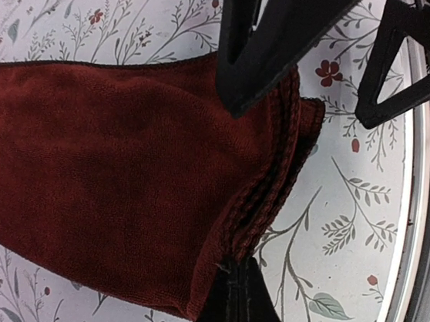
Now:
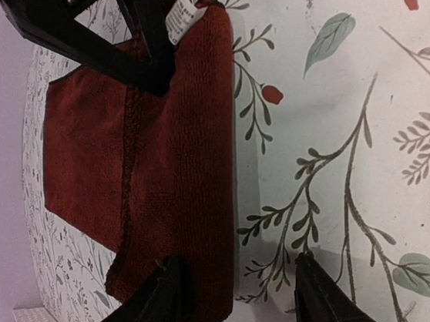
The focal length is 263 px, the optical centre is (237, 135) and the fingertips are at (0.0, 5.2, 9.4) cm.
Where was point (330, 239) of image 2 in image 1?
[271, 282]
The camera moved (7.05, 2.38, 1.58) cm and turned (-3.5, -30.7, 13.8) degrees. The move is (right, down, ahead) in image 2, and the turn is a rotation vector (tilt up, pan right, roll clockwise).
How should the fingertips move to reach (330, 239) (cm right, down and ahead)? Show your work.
Same point in image 1: (271, 282)
Lens distortion: significant, but it mostly cancels in the depth
Corrected for the turn = (271, 282) rotated by (3.5, 30.7, -13.8) degrees = (484, 266)
Disparity in x = 484 - 330 = 154 px
Pixels from centre = 484 - 237 = 247 px
Depth = (focal length * move right - pixels from centre * move ahead) / disparity = (263 * 7.05 - 247 * 1.58) / 154 = (1854.15 - 390.26) / 154 = 1463.89 / 154 = 9.5 cm
Right of the camera: about 3.7 cm
Down from the camera: about 4.1 cm
From the fingertips = (right, down, depth) - fingertips = (3.7, 4.1, 9.5) - (0.0, 5.2, 9.4) = (3.7, -1.1, 0.1) cm
Would closing now pinch that exact spot? maybe
